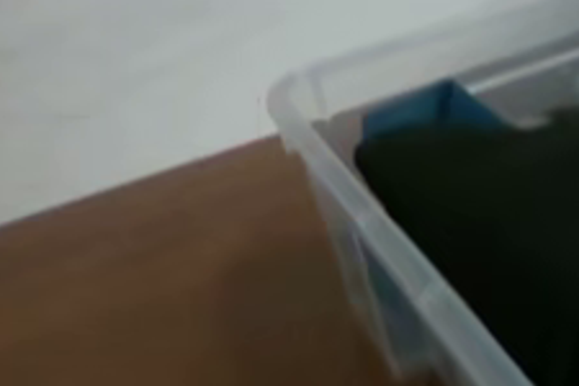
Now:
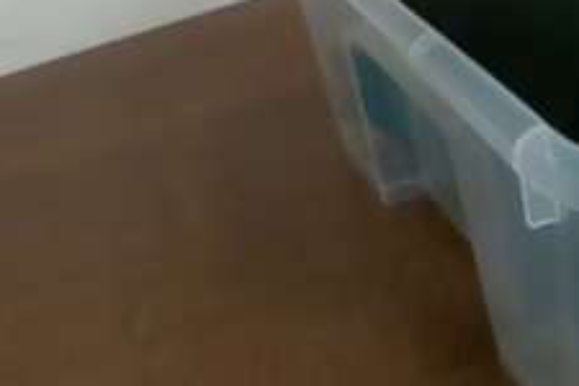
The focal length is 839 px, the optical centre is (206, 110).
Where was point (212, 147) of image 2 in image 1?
[231, 306]
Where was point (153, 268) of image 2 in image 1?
out of view
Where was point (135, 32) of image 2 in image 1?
[151, 172]
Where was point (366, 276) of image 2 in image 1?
out of view
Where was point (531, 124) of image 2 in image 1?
out of view
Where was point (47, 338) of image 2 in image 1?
out of view
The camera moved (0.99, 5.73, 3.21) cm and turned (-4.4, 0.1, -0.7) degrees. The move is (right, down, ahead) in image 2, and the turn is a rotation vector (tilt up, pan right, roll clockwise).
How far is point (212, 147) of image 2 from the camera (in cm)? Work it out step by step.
Same point in image 1: (231, 306)
Lens distortion: small
With the camera's turn undone = (231, 306) rotated by (4.4, -0.1, 0.7) degrees = (227, 239)
Disparity in y = 239 - 147 = 92 px
Pixels from centre = 239 - 110 = 129 px
Depth = (focal length · move down - pixels from centre · move ahead) / disparity = (839 · 5.73 - 129 · 3.21) / 92 = (4807.47 - 414.09) / 92 = 4393.38 / 92 = 47.8 cm
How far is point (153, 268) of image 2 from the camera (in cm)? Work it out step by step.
Same point in image 1: out of view, so can't triangulate
Estimated depth ≈ 39.4 cm
